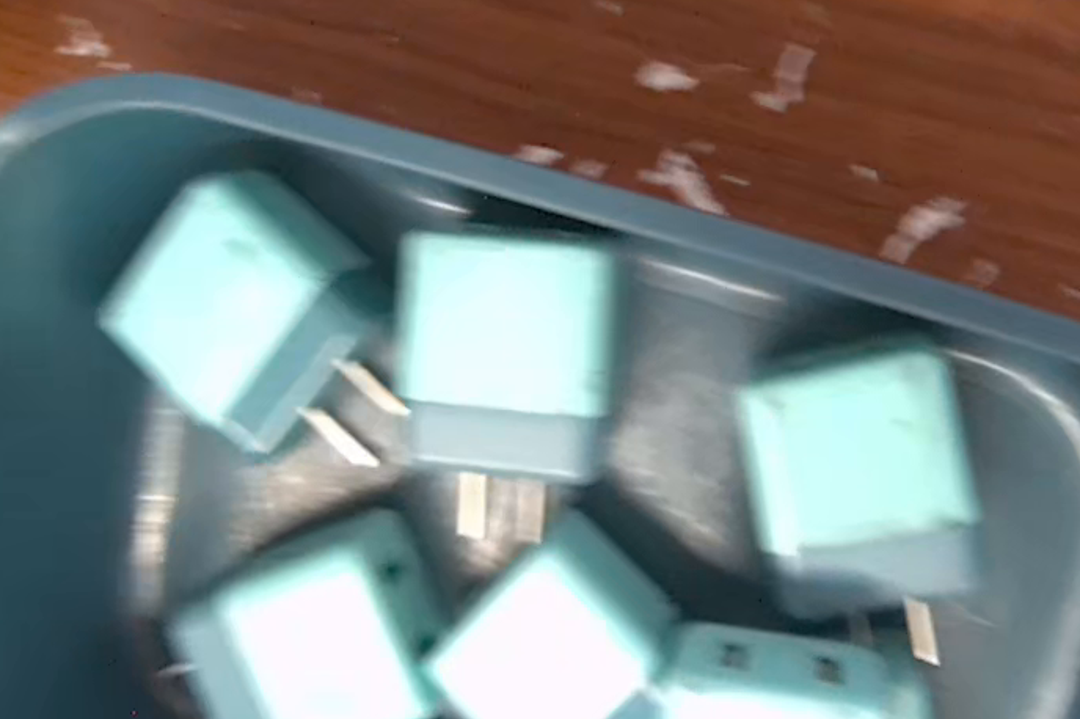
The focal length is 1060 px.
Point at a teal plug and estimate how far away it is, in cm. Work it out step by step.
Pixel: (308, 638)
Edges: (198, 700), (437, 597)
Size in the image = √((437 - 198)² + (700 - 597)²) = 260 px
Actual size ≈ 5.3 cm
Depth = focal length · actual size / size in the image = 1060 · 5.3 / 260 = 21.6 cm
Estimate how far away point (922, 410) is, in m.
0.20
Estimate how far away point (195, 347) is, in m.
0.21
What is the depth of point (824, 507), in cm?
19.8
